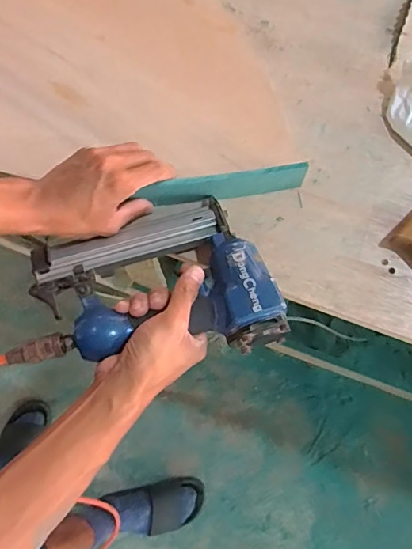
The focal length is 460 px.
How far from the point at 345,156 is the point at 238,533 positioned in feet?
3.257

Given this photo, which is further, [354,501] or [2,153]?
[354,501]

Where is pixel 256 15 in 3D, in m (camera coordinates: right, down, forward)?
(0.068, -0.354, 0.597)

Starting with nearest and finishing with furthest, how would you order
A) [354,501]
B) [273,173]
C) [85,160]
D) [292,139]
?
[85,160] < [273,173] < [292,139] < [354,501]

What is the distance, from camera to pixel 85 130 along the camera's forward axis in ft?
1.750

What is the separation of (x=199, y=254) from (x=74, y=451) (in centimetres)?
23.0

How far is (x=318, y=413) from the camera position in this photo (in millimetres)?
1227

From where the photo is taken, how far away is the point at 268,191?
0.523 meters

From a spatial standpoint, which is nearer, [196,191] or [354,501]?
[196,191]

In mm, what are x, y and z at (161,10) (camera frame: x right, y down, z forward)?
(-59, -350, 584)

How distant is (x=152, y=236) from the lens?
1.583 ft

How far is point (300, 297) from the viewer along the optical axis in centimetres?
49.2

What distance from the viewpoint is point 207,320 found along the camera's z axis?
44.4cm

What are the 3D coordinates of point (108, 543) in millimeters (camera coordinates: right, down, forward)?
(-221, 612, 1106)

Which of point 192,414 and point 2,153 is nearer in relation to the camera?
point 2,153

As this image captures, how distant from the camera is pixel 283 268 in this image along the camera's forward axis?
1.637 feet

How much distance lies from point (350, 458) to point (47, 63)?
3.702ft

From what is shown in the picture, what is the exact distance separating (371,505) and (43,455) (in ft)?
3.488

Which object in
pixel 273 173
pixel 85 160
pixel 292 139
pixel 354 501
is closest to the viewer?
pixel 85 160

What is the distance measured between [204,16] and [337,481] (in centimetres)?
111.2

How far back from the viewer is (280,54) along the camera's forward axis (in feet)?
1.904

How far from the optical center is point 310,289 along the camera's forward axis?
1.619 feet

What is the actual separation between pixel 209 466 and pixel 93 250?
89.1 cm
